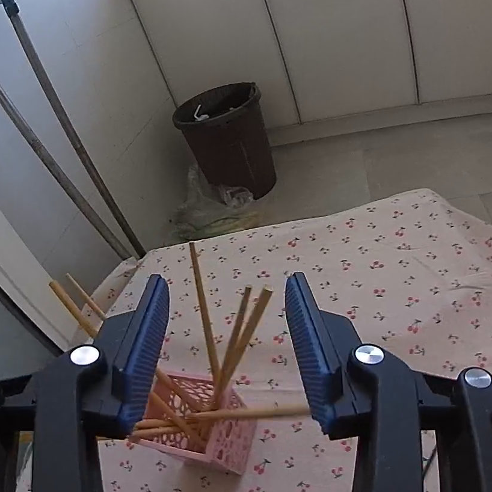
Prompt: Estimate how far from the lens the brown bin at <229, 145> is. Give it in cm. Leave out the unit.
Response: 98.0

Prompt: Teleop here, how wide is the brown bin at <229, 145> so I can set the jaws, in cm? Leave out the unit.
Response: 21.6

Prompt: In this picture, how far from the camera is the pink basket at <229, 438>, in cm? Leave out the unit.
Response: 26.7

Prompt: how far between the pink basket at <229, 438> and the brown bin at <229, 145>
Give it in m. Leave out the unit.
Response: 0.788

